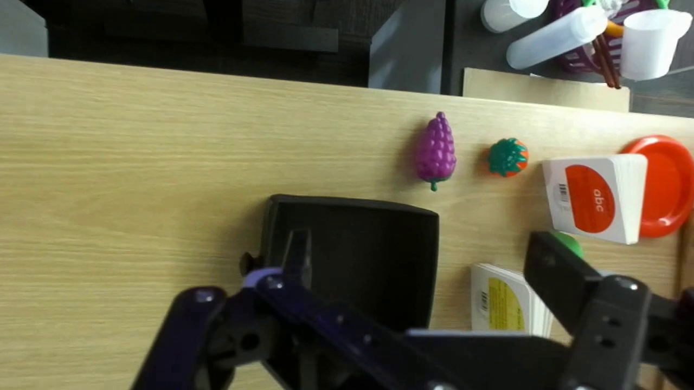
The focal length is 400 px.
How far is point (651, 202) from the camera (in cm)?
54.2
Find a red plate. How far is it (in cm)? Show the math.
Pixel: (667, 184)
Edge pixels: (652, 135), (674, 231)
Size in the image = √((674 − 652)² + (231 − 135)²) = 98 px
Physical size ≈ 13.9 cm
Distance from the camera = focal length × physical size / size in the image = 400 × 13.9 / 98 = 56.7 cm
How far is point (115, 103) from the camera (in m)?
0.382
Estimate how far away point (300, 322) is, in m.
0.094
